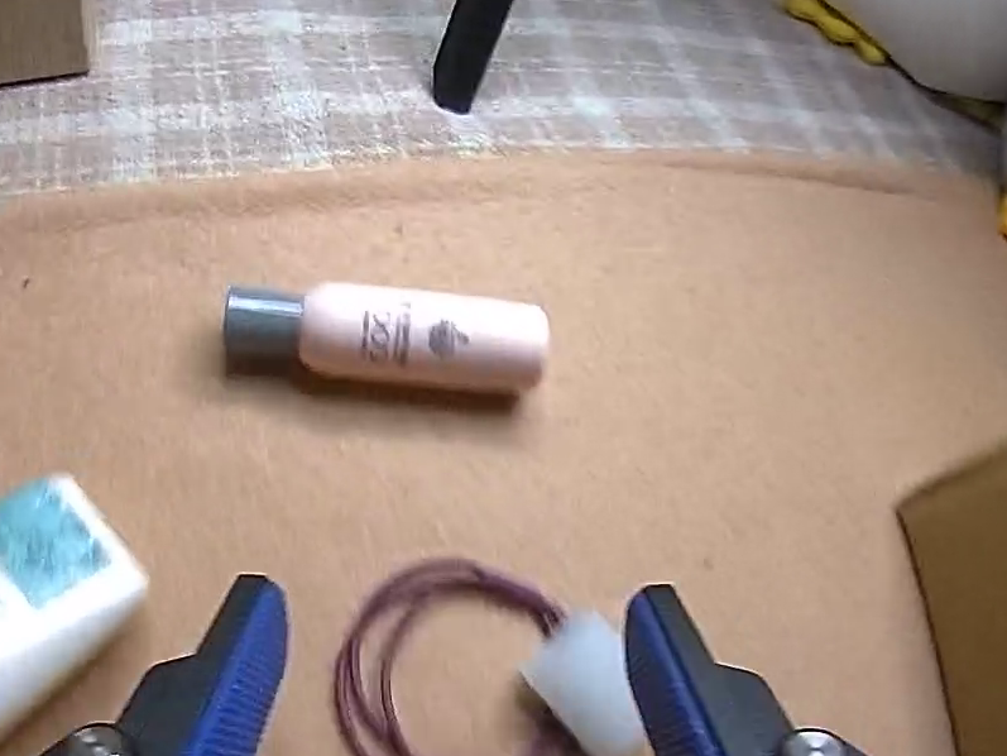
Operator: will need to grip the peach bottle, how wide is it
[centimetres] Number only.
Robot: 2.1
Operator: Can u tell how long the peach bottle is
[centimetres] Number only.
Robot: 7.2
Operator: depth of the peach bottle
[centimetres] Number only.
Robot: 16.8
